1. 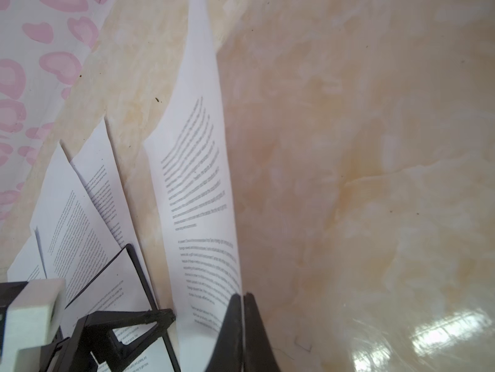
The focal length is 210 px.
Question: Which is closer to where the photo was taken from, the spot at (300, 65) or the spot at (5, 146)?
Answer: The spot at (300, 65)

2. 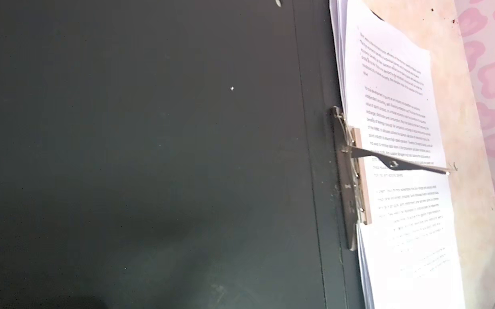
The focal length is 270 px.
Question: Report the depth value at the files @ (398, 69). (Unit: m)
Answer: 0.296 m

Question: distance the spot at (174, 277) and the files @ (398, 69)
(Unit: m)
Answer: 0.302 m

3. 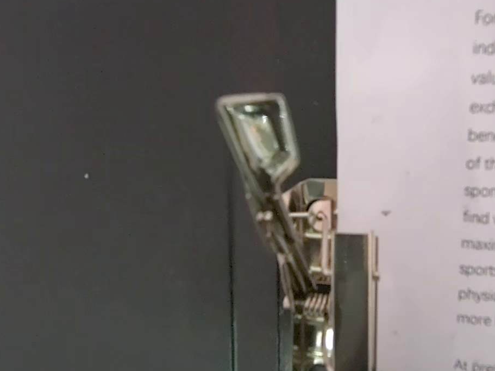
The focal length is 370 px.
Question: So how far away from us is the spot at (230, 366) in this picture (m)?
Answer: 0.135 m

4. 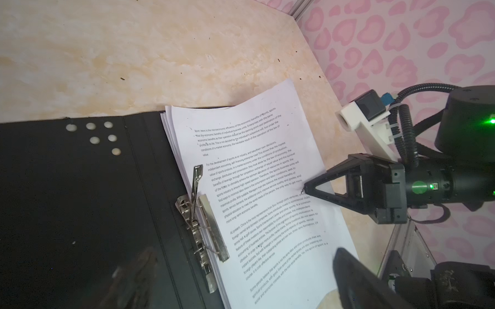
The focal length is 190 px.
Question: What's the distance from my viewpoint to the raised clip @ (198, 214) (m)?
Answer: 0.201 m

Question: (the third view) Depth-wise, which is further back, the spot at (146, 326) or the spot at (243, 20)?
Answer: The spot at (146, 326)

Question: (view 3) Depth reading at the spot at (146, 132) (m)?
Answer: 0.143 m

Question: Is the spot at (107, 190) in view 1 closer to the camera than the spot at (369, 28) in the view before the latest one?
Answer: No

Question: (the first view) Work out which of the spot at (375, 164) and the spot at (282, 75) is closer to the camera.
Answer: The spot at (375, 164)

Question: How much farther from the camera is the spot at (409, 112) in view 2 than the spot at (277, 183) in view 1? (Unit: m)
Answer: 0.114 m

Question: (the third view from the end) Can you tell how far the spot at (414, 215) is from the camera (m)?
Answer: 0.262 m

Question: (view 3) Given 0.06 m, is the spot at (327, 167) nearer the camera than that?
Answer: No

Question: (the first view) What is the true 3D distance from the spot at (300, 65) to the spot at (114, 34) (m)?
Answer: 0.310 m

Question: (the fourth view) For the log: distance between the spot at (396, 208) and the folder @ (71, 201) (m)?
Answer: 0.325 m

